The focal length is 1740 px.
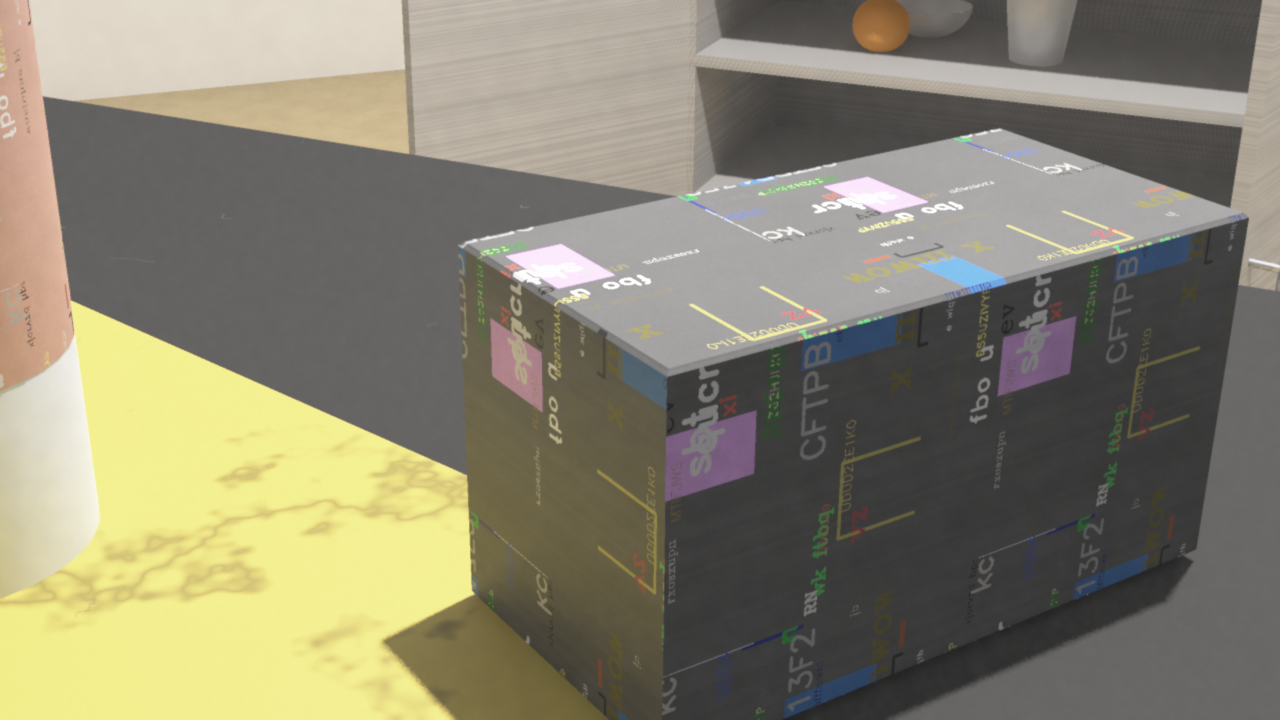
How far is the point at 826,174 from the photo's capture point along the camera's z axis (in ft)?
1.069

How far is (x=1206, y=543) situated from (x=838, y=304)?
0.390ft

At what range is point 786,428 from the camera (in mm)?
262

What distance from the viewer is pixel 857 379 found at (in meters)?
0.267

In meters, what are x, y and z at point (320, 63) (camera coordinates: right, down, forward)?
(-0.682, -0.633, 3.713)

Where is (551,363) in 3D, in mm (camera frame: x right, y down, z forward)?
(-14, 1, 273)

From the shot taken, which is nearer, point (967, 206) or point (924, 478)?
point (924, 478)

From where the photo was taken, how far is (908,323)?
0.268m

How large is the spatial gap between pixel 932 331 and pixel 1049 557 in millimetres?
61

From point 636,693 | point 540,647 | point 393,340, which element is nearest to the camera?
point 636,693

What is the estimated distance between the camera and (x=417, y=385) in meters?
0.406

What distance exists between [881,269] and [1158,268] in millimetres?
53

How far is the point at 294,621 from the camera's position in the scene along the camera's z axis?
1.023ft

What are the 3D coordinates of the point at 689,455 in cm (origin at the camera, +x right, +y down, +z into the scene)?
(0.7, 1.4, 25.3)

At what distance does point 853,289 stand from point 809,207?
0.128 feet

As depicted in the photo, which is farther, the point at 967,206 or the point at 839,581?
the point at 967,206

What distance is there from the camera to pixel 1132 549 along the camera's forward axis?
1.061ft

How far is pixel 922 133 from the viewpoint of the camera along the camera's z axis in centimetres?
217.3

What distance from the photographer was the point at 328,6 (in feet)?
12.048

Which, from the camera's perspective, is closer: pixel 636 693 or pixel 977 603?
pixel 636 693

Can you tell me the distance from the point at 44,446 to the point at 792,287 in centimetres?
14.2

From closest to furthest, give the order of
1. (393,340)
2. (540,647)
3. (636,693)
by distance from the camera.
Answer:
(636,693) < (540,647) < (393,340)

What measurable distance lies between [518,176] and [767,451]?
301 mm
